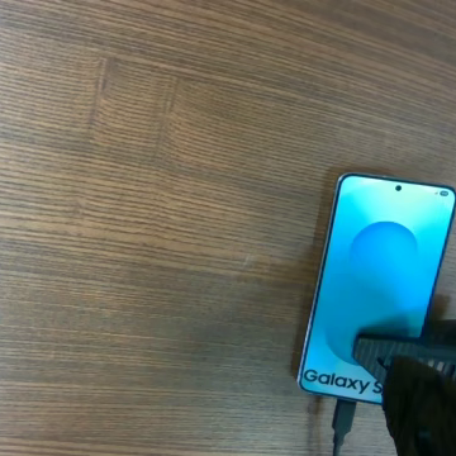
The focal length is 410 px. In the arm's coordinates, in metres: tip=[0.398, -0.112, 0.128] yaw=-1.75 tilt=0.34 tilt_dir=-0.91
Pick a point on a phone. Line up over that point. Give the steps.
Phone: pixel (392, 213)
Spot straight below the gripper: (131, 239)
Gap right in the image ≈ 0.144 m
Gap up in the image ≈ 0.016 m
Image right, in the arm's axes = (cos(yaw), sin(yaw)) = (cos(-1.75), sin(-1.75)) = (-0.178, -0.984)
Image up, in the arm's axes = (-sin(yaw), cos(yaw)) = (0.984, -0.178)
Move = gap right · image right + gap up · image up = 0.144 · (-0.178, -0.984) + 0.016 · (0.984, -0.178) = (-0.010, -0.145) m
Goal = tip + move = (0.398, -0.112) + (-0.010, -0.145) = (0.388, -0.257) m
Distance to move = √((-0.010)² + (-0.145)²) = 0.145 m
Lined up before moving (within 0.02 m)? 0.145 ≥ 0.02, so no
